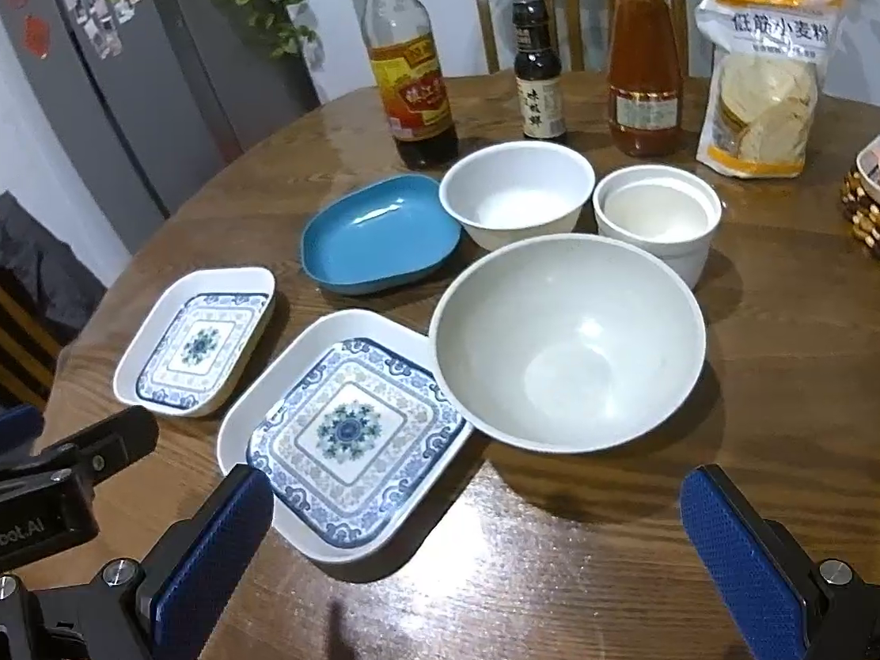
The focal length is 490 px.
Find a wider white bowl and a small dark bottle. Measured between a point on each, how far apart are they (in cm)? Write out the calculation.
Wider white bowl: pixel (567, 343), depth ≈ 29.0 cm
Small dark bottle: pixel (536, 68), depth ≈ 38.8 cm
Difference in the image plane ≈ 23.9 cm
Depth difference = 38.8 - 29.0 = 9.8 cm
Straight-line distance = sqrt(difference in the image plane^2 + depth difference^2) = sqrt(23.9^2 + 9.8^2) = 25.8 cm
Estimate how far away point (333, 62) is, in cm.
128.6
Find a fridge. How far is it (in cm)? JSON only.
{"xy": [154, 89], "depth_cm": 96.9}
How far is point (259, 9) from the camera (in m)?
1.048
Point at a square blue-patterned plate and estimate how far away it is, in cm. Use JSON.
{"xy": [352, 429], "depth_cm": 28.3}
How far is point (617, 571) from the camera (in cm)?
20.7
